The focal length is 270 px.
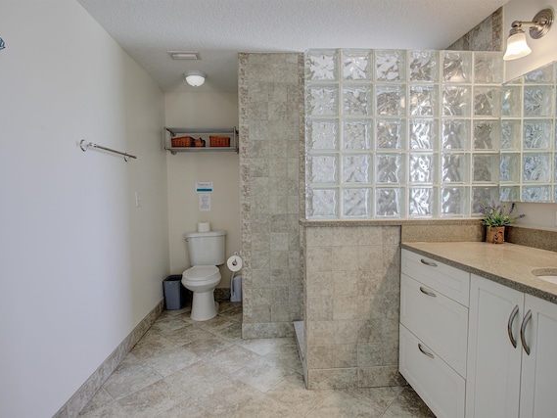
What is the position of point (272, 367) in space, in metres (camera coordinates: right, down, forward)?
(-0.04, 1.14, 1.95)

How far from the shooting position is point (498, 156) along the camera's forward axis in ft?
5.60

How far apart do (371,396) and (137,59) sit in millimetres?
3080

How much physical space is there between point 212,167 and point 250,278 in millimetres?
1452

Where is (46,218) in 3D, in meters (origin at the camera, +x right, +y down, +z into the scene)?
(-1.15, 0.05, 1.34)

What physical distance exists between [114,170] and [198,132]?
130 cm

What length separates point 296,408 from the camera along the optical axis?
61.7 inches

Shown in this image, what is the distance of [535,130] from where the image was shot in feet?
5.09

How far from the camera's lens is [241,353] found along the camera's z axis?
213 centimetres

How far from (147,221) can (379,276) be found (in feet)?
6.85

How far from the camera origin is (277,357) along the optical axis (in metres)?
2.07

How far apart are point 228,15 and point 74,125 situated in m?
1.18

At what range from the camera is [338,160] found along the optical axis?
168 cm

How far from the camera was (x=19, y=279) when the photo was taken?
46.5 inches

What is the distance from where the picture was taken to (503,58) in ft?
5.10

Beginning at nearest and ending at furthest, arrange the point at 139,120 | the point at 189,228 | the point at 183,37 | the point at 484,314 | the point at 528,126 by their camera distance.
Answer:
the point at 484,314
the point at 528,126
the point at 183,37
the point at 139,120
the point at 189,228

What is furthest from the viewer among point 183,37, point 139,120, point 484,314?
point 139,120

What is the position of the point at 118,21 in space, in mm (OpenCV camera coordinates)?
(-1063, -1250, 1804)

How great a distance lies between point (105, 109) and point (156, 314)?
6.32 feet

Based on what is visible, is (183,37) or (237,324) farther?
(237,324)

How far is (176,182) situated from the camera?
10.5ft

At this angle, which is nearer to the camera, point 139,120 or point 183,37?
point 183,37

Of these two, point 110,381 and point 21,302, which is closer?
point 21,302
